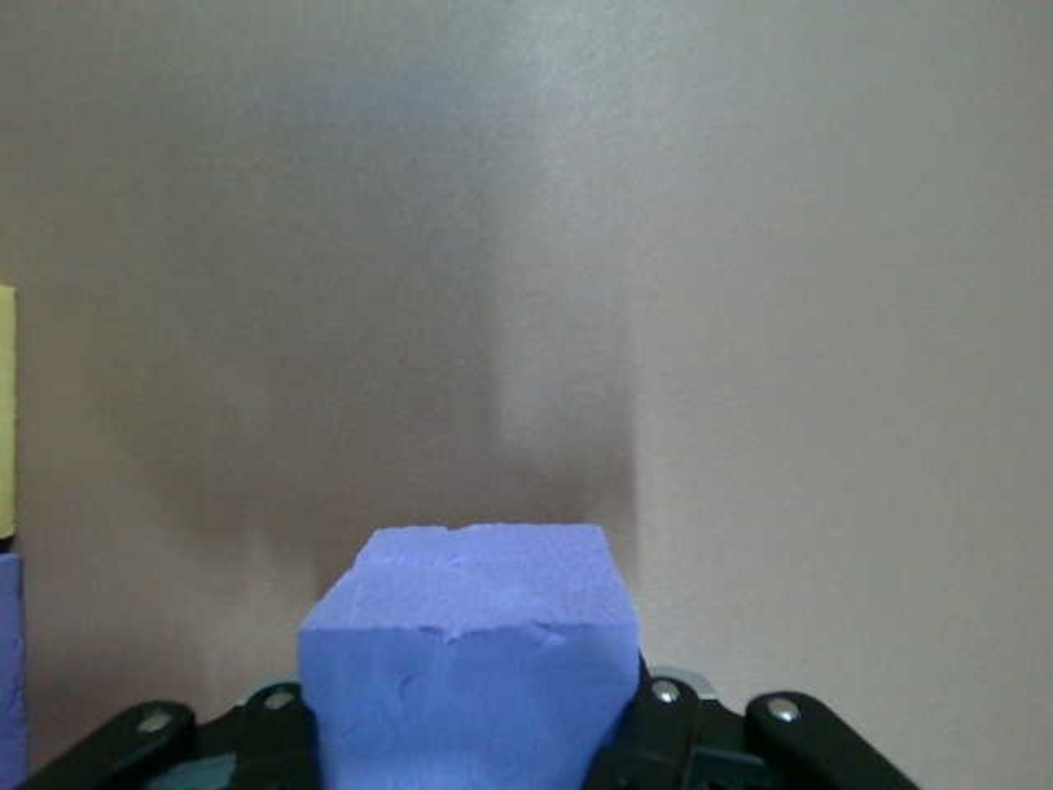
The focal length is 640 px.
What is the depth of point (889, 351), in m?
0.191
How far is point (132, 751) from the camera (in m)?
0.098
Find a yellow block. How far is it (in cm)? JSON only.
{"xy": [5, 292], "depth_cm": 16.3}
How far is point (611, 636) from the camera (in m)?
0.110
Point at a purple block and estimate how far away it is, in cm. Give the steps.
Position in the image: (469, 659)
Edge pixels: (300, 657), (637, 657)
Span in pixels = 637 - 300 = 337 px
Actual span ≈ 5.8 cm
Distance from the camera = focal length · actual span / span in pixels = 640 · 5.8 / 337 = 11.0 cm
